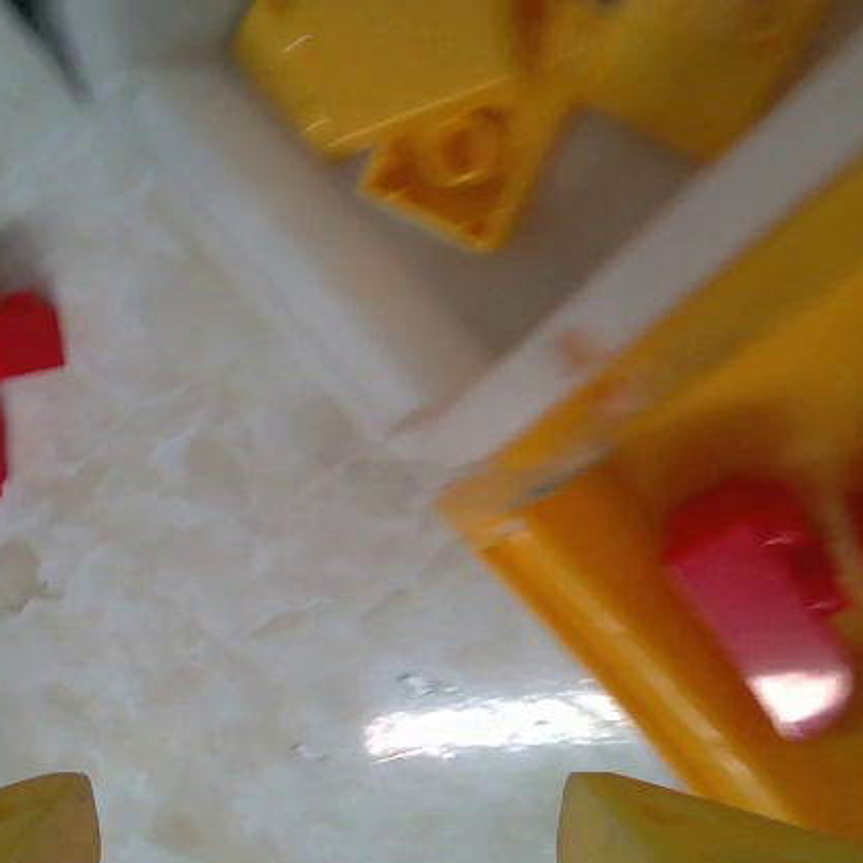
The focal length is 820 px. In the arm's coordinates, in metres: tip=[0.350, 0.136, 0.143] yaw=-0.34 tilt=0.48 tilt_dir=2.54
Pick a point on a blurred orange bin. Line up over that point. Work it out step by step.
Blurred orange bin: pixel (592, 623)
Going straight down, the gripper lands at: (518, 553)
Error right in the picture ≈ 0.016 m
Error up in the picture ≈ -0.013 m
Picture right, in the arm's axes = (cos(yaw), sin(yaw)) = (cos(-0.34), sin(-0.34)) = (0.943, -0.333)
Picture up, in the arm's axes = (-sin(yaw), cos(yaw)) = (0.333, 0.943)
Move = error right × picture right + error up × picture up = 0.016 × (0.943, -0.333) + (-0.013) × (0.333, 0.943) = (0.011, -0.018) m
New position = tip + move = (0.350, 0.136) + (0.011, -0.018) = (0.361, 0.118) m
Distance to move = √(0.011² + (-0.018)²) = 0.021 m
Lined up already (within 0.02 m)? 0.021 ≥ 0.02, so no
